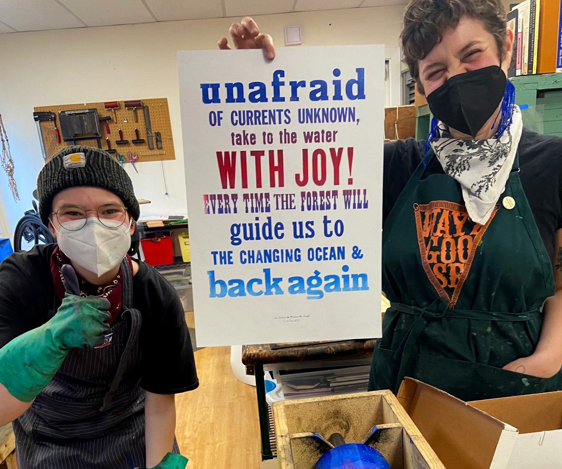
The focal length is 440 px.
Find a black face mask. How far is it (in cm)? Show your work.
Location: (468, 98)
Endpoints: (437, 118), (505, 76)
Apparent size = sqrt((505 - 437)^2 + (118 - 76)^2) = 80 px
True size ≈ 12.8 cm
Distance = focal length * true size / apparent size = 440 * 12.8 / 80 = 70.4 cm
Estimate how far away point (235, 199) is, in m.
0.607
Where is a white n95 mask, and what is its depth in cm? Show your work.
Location: (95, 243)
Endpoints: (56, 240), (130, 246)
Apparent size = sqrt((130 - 56)^2 + (246 - 240)^2) = 74 px
True size ≈ 13.1 cm
Distance = focal length * true size / apparent size = 440 * 13.1 / 74 = 77.9 cm
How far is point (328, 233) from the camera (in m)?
0.618
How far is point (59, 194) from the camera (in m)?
0.780
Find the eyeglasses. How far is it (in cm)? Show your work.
Location: (81, 216)
Endpoints: (52, 214), (126, 214)
Apparent size = 126 - 52 = 74 px
True size ≈ 13.5 cm
Distance = focal length * true size / apparent size = 440 * 13.5 / 74 = 80.3 cm
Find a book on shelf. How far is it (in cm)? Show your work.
Location: (516, 42)
Endpoints: (513, 9), (514, 76)
Apparent size = sqrt((514 - 513)^2 + (76 - 9)^2) = 67 px
True size ≈ 21.4 cm
Distance = focal length * true size / apparent size = 440 * 21.4 / 67 = 140.5 cm
